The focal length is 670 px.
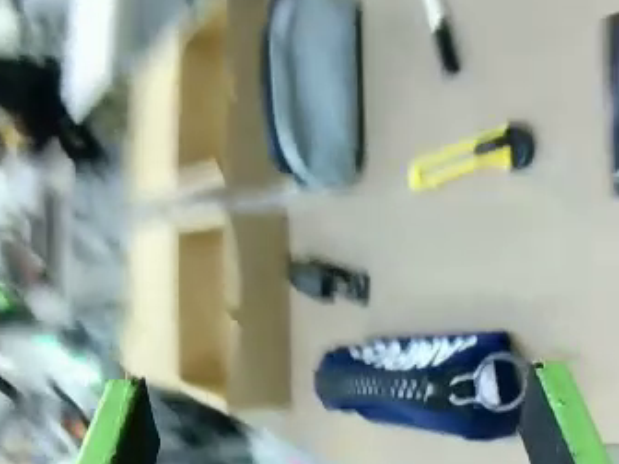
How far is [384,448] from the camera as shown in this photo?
648 millimetres

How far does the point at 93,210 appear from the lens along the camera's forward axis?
15.868ft

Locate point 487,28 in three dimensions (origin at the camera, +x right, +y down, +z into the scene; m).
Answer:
(0.151, -0.171, 0.536)

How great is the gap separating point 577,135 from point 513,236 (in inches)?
3.82

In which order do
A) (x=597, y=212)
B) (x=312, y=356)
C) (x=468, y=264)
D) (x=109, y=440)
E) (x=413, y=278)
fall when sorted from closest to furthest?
(x=109, y=440) → (x=597, y=212) → (x=468, y=264) → (x=413, y=278) → (x=312, y=356)

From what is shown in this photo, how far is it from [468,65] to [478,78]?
1.7 cm

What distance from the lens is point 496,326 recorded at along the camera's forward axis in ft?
1.715

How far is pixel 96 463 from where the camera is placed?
0.114 m

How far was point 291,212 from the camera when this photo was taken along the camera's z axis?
2.693ft

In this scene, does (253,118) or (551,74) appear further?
(253,118)

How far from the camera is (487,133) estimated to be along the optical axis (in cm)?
53.6

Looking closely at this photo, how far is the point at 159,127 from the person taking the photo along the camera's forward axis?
1.023m

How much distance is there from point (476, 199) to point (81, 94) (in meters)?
1.871

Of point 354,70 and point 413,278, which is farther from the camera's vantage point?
point 354,70

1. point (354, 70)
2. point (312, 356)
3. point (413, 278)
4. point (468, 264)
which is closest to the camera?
point (468, 264)

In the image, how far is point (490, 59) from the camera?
532 mm

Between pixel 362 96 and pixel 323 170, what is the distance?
0.312 ft

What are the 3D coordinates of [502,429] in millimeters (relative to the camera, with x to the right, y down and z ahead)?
(141, 145, 465)

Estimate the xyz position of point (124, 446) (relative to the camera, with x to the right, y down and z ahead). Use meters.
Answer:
(-0.036, 0.042, 0.124)

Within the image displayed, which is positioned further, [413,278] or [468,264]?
[413,278]

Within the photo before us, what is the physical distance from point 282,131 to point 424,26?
0.175 m

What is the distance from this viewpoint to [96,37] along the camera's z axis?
6.574 feet

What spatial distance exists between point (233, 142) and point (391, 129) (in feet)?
0.744
